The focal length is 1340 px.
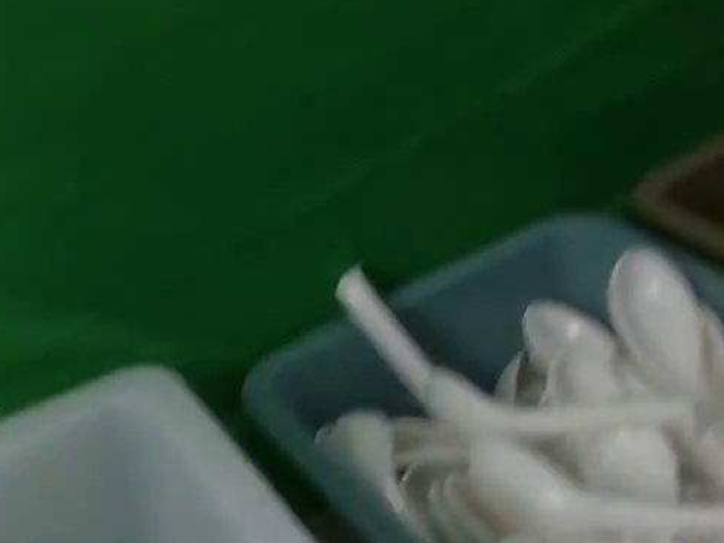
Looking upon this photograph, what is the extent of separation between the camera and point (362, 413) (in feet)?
2.346

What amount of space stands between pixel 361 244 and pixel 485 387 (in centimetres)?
11.4

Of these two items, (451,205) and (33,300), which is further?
(451,205)

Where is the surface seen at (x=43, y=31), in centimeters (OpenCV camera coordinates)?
(-13.8, -10.4, 58.0)

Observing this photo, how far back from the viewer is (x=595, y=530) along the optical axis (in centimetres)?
57.9

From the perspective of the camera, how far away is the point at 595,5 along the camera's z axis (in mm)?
737

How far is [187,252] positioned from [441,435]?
0.508 feet

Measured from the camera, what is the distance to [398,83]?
691 mm

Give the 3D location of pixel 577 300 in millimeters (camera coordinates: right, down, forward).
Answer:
(120, 17, 763)

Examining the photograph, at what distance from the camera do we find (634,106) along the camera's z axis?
2.564 ft

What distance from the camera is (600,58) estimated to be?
2.475 feet

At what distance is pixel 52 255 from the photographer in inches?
24.61

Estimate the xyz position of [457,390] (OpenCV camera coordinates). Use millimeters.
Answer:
(47, 60, 670)

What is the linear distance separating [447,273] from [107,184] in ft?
0.683

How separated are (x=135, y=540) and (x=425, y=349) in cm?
19.5

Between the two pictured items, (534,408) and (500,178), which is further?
(500,178)

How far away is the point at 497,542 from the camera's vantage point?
23.35 inches

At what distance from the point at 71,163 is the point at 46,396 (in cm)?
12.1

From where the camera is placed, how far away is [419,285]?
0.740 meters

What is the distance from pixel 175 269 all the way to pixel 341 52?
5.29 inches
